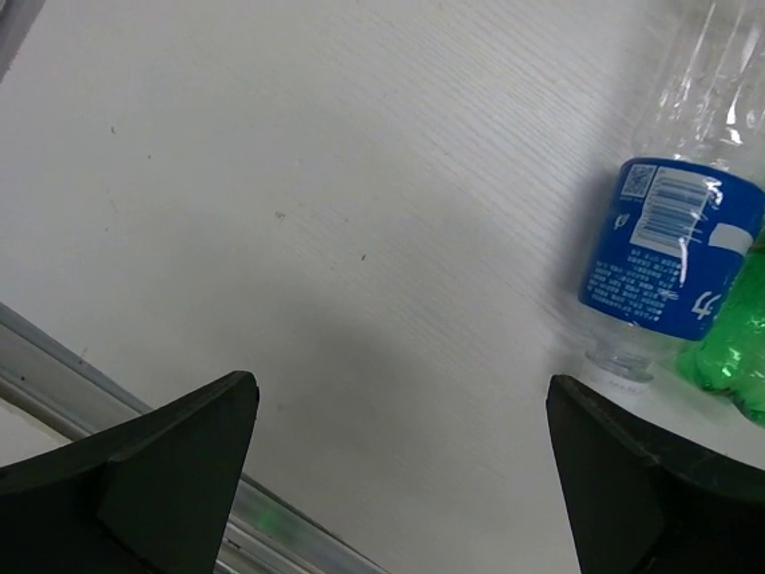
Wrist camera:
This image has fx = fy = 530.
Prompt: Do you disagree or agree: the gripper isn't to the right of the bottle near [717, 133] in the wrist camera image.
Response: Agree.

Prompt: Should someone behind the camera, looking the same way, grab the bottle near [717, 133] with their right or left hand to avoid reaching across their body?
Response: Right.

